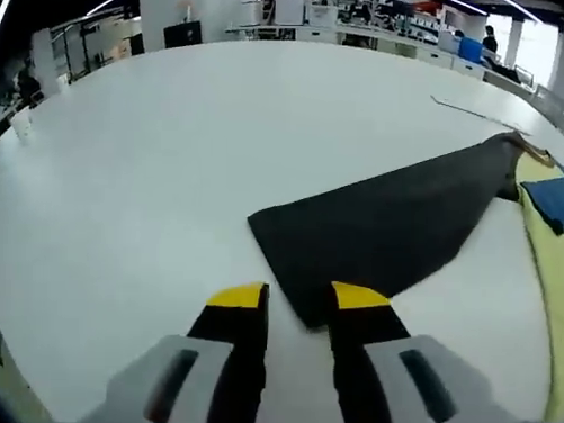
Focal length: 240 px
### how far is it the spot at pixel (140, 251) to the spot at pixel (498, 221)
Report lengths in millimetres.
315 millimetres

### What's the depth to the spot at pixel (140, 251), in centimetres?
15.6 centimetres

